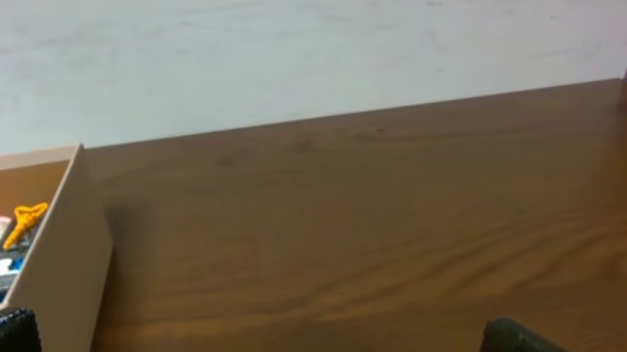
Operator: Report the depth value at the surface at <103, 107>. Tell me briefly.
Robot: Close to 22.1 in.
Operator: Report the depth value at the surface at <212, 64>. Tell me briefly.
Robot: Close to 22.2 in.
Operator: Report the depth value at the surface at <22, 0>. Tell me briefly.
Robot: Close to 19.1 in.
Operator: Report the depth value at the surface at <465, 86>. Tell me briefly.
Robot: Close to 25.7 in.
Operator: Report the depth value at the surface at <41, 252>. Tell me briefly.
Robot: Close to 9.6 in.
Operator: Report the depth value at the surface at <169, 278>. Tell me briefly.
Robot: Close to 14.4 in.
